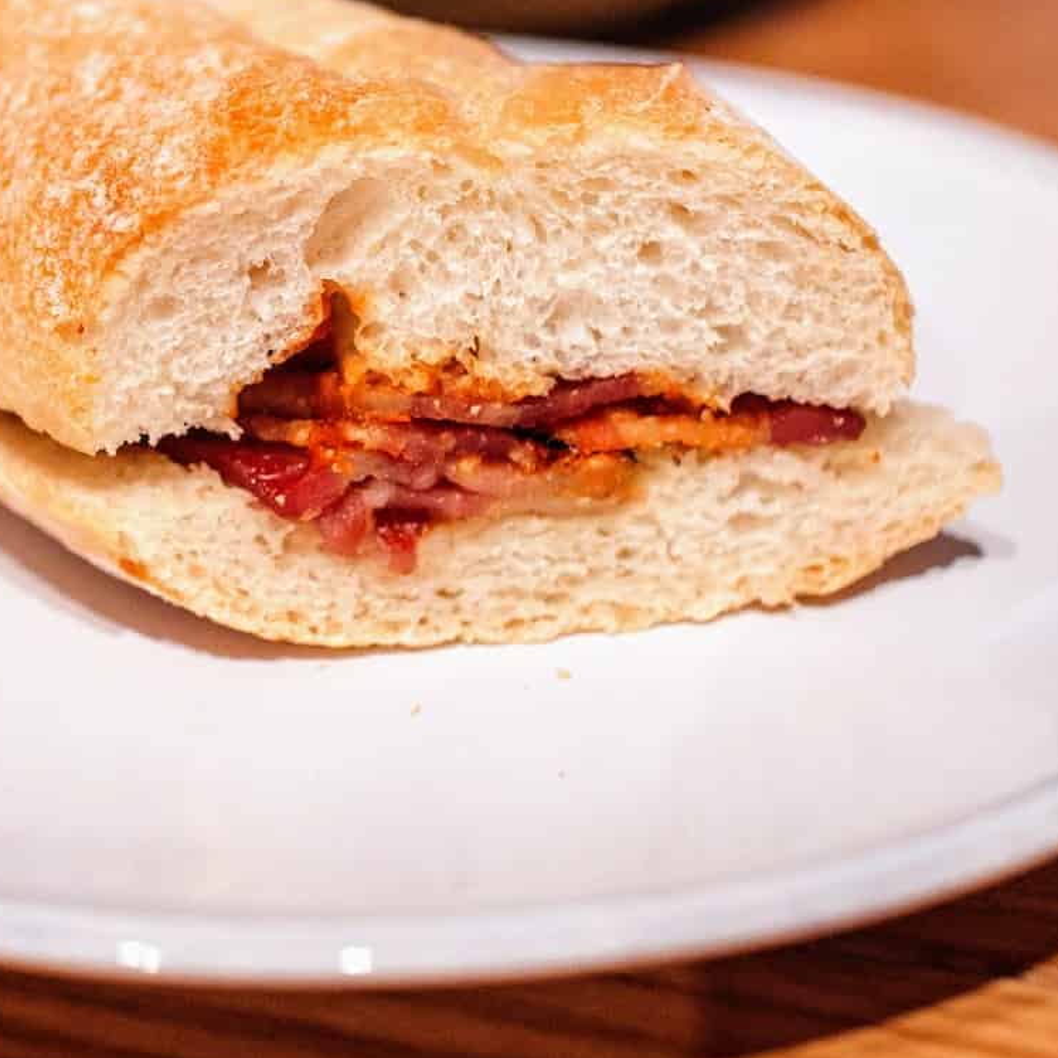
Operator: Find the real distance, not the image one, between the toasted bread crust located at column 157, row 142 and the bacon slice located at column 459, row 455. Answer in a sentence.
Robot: Measured in 3D, the distance from the toasted bread crust located at column 157, row 142 to the bacon slice located at column 459, row 455 is 0.04 meters.
